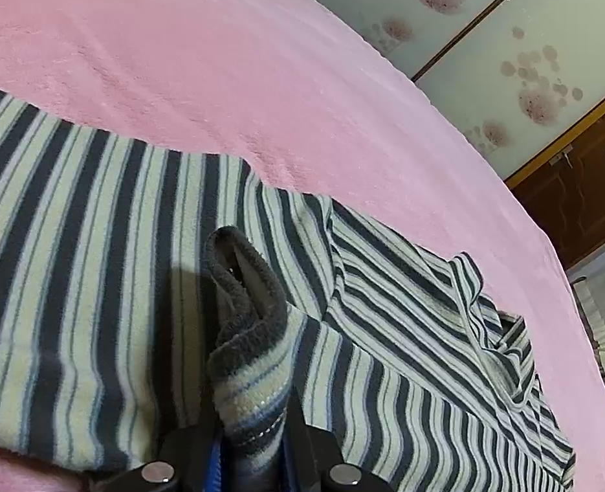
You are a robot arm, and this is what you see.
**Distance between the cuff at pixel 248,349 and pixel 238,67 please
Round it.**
29cm

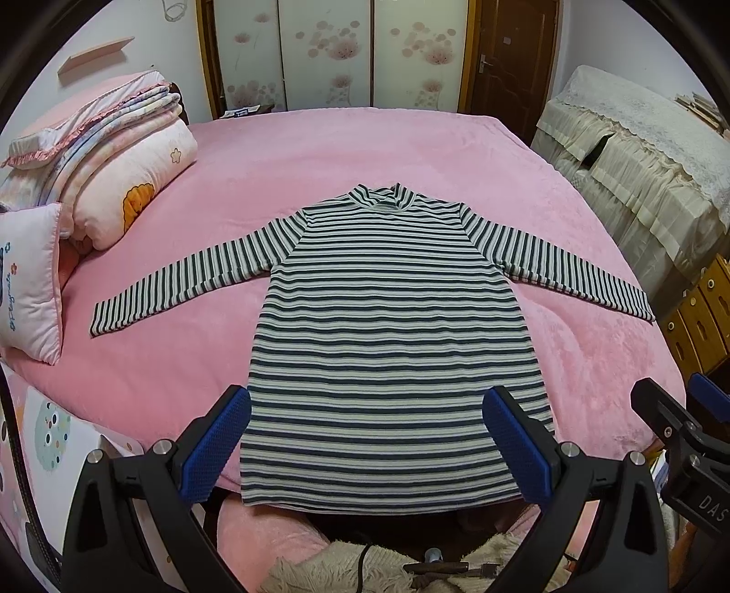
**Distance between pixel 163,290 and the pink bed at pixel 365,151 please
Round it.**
76cm

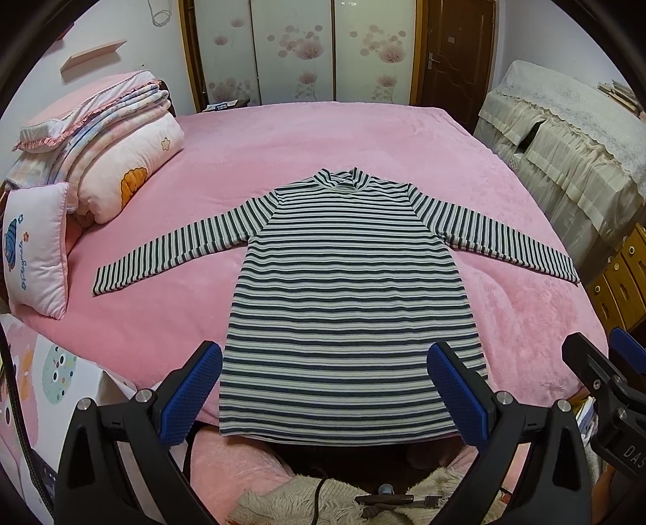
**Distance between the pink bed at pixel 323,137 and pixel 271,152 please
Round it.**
23cm

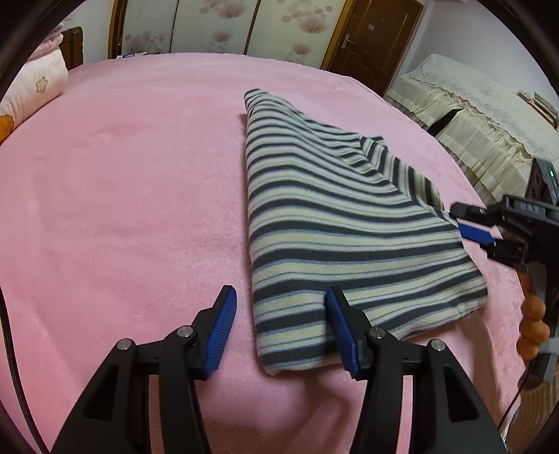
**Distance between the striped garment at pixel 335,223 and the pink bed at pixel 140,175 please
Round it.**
18cm

